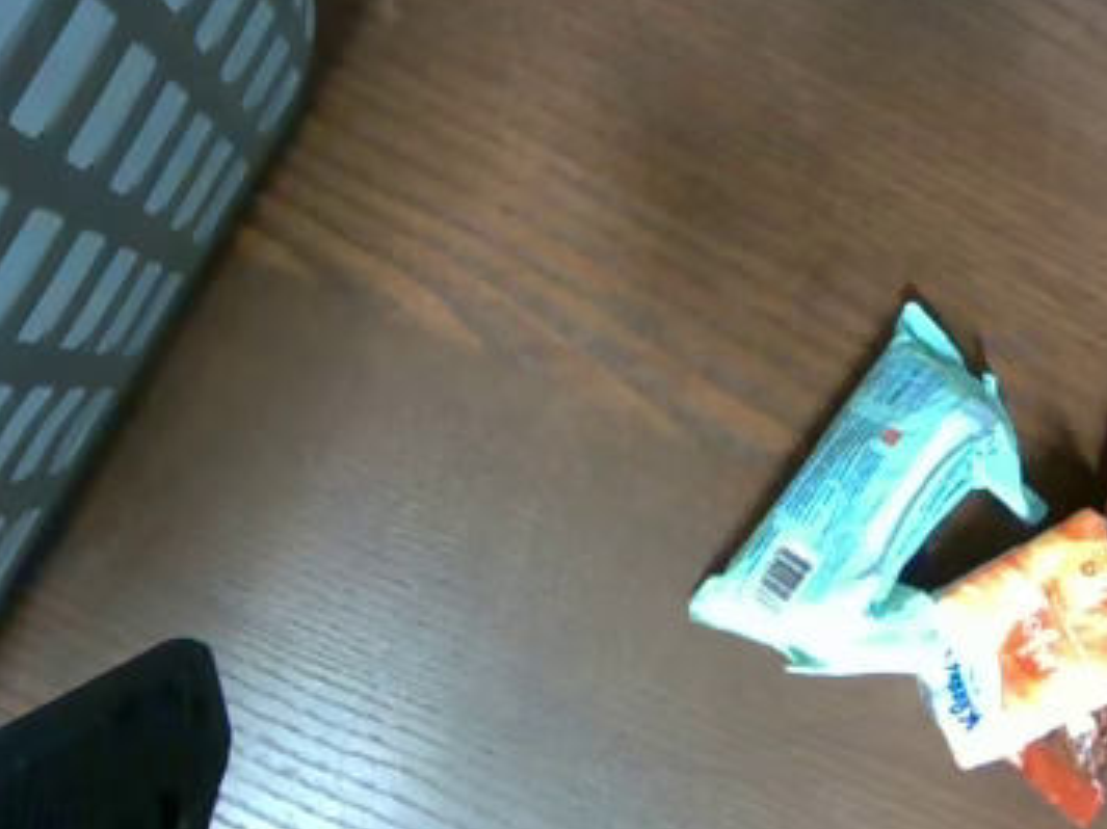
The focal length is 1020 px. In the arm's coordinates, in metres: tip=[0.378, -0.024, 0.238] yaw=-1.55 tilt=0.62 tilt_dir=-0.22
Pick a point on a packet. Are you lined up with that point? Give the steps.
Packet: at (918, 447)
Going straight down, the gripper lands at: (571, 550)
Offset right in the picture: about 0.105 m
Offset up in the picture: about 0.033 m
Picture right, in the arm's axes = (cos(yaw), sin(yaw)) = (cos(-1.55), sin(-1.55)) = (0.021, -1.000)
Picture up, in the arm's axes = (-sin(yaw), cos(yaw)) = (1.000, 0.021)
Move = offset right * picture right + offset up * picture up = 0.105 * (0.021, -1.000) + 0.033 * (1.000, 0.021) = (0.035, -0.104) m
New position = tip + move = (0.378, -0.024) + (0.035, -0.104) = (0.413, -0.128) m
Distance to move = sqrt(0.035^2 + (-0.104)^2) = 0.110 m
Lined up (within 0.02 m)? 0.110 >= 0.02, so no
